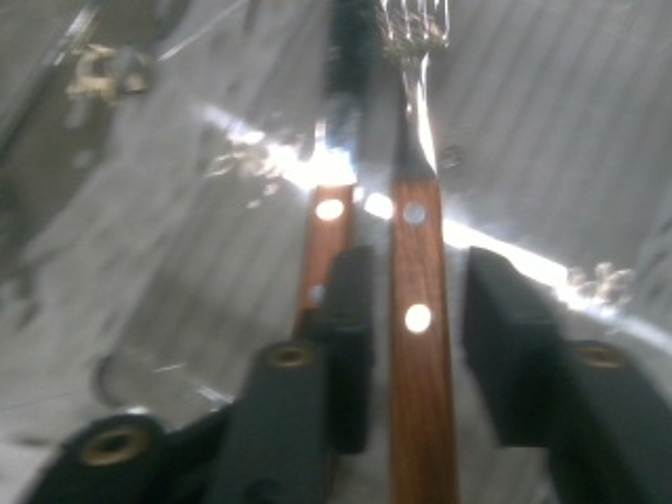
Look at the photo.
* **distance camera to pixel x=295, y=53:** 7 in.
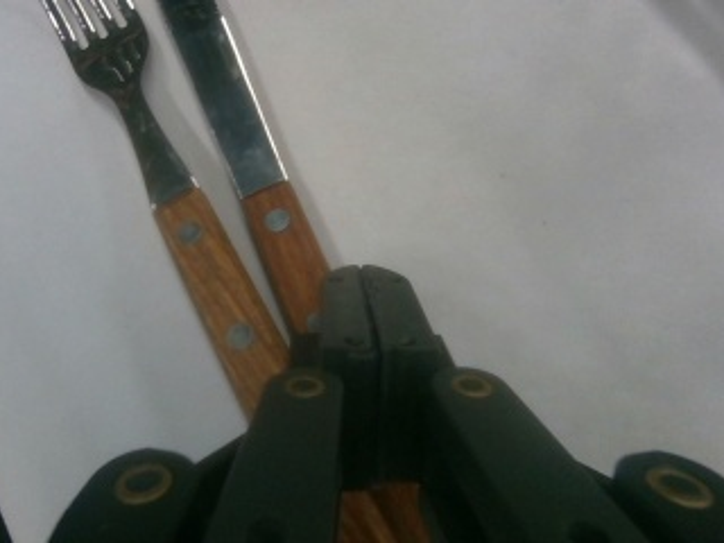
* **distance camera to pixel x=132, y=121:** 5 in.
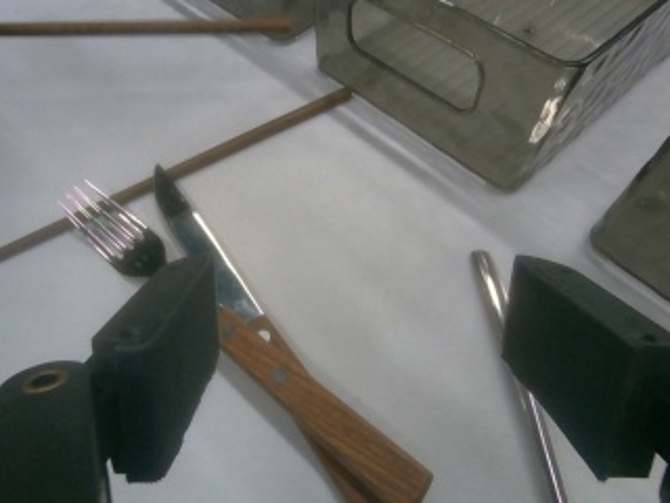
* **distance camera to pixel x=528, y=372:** 4 in.
